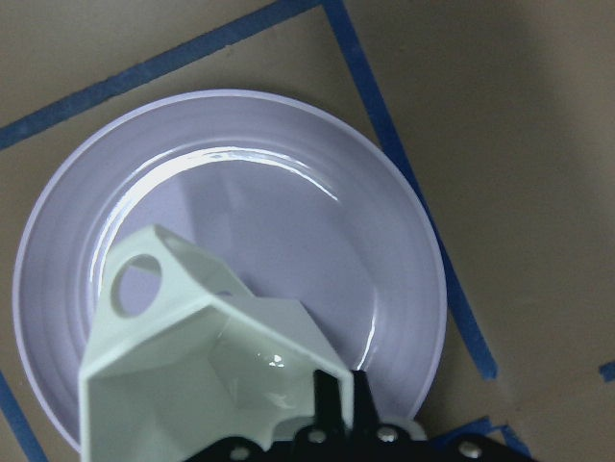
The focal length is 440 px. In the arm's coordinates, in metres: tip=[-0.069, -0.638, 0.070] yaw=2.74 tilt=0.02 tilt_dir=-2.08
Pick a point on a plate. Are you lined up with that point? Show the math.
Plate: pixel (255, 175)
Where the gripper would land: (334, 334)
Gap right in the image ~ -0.038 m
Gap up in the image ~ 0.081 m
Image right, in the arm's axes = (cos(yaw), sin(yaw)) = (cos(2.74), sin(2.74)) = (-0.920, 0.391)
Image up, in the arm's axes = (-sin(yaw), cos(yaw)) = (-0.391, -0.920)
Move = gap right * image right + gap up * image up = -0.038 * (-0.920, 0.391) + 0.081 * (-0.391, -0.920) = (0.003, -0.089) m
New position = tip + move = (-0.069, -0.638) + (0.003, -0.089) = (-0.066, -0.727) m
Distance to move = sqrt(0.003**2 + (-0.089)**2) = 0.089 m
Lined up (within 0.02 m)? 0.089 >= 0.02, so no
